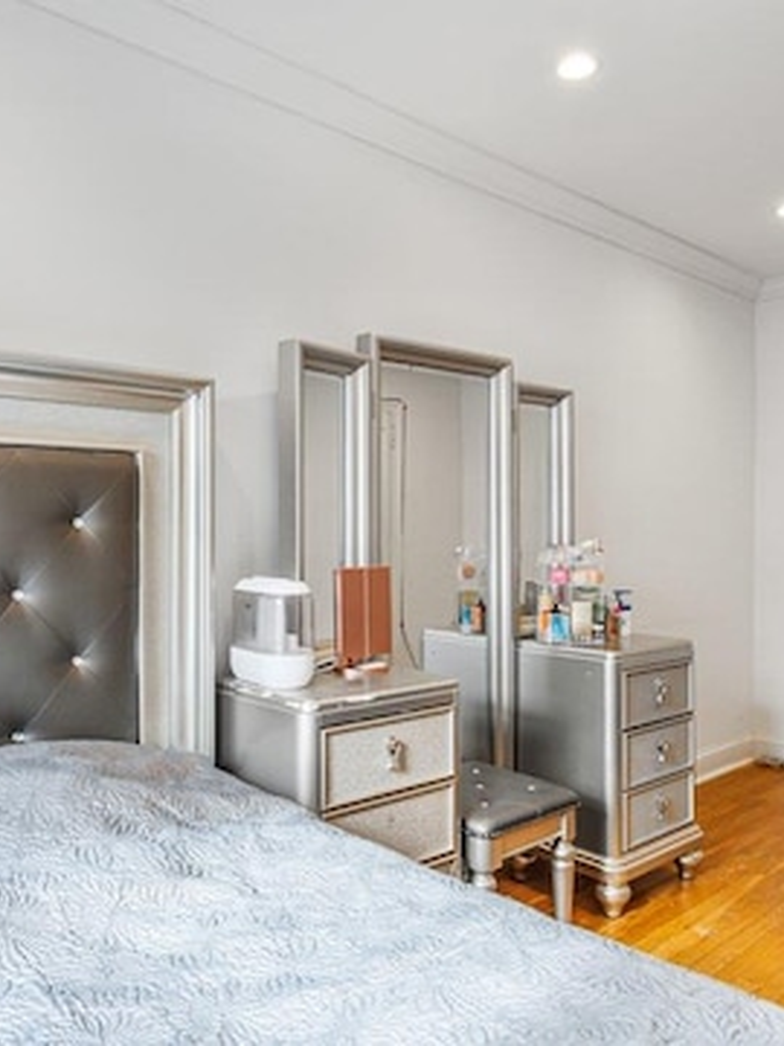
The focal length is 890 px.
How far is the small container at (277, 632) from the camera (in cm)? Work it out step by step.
Endpoints: (271, 575), (271, 691)
Physical size ≈ 28.1 cm
Apparent size = 691 - 575 = 116 px
Distance from the camera = focal length × physical size / apparent size = 890 × 28.1 / 116 = 215.6 cm
